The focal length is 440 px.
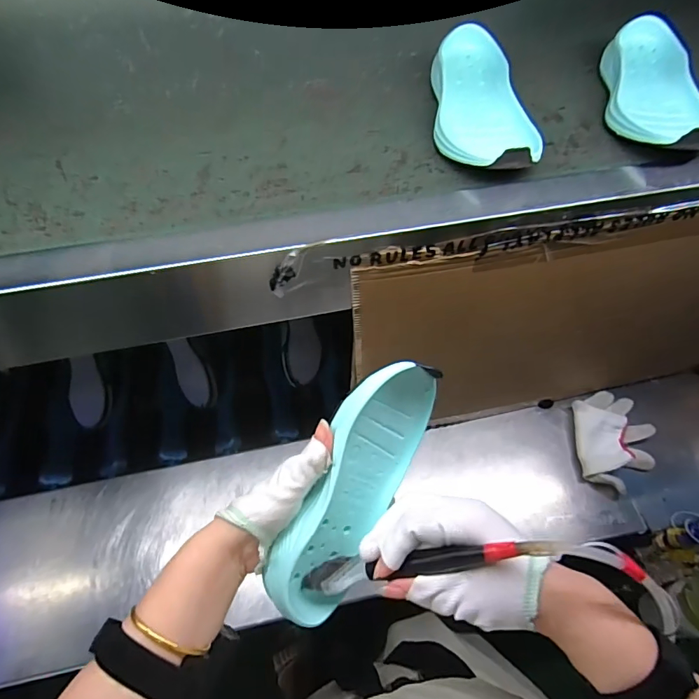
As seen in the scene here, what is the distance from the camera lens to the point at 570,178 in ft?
1.310

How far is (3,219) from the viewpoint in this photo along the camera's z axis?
0.375m

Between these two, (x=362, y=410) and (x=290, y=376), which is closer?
(x=362, y=410)

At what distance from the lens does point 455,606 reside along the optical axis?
283 millimetres

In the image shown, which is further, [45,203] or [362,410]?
[45,203]

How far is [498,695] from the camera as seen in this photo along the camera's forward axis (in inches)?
12.61

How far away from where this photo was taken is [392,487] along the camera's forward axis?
37.3 cm

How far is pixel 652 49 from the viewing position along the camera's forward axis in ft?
1.560

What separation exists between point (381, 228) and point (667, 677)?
1.150ft

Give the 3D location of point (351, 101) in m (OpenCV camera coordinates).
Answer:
(0.003, -0.265, 0.467)

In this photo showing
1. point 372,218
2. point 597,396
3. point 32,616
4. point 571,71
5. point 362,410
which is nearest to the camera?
point 362,410

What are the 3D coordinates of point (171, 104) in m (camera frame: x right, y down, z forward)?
(-0.190, -0.263, 0.468)

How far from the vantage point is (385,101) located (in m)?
0.467

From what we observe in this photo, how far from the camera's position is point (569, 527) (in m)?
0.623

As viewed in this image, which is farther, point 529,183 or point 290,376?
point 290,376

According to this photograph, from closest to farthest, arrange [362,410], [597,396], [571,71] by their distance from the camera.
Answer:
[362,410], [571,71], [597,396]

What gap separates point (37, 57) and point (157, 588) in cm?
60.8

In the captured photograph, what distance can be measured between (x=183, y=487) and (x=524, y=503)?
0.507 meters

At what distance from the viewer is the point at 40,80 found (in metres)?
0.496

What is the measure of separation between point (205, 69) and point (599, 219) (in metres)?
0.457

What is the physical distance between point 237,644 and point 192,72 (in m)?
1.153

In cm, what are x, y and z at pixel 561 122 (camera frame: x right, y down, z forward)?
(21.7, -23.3, 44.8)

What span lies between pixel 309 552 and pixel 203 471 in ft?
1.234
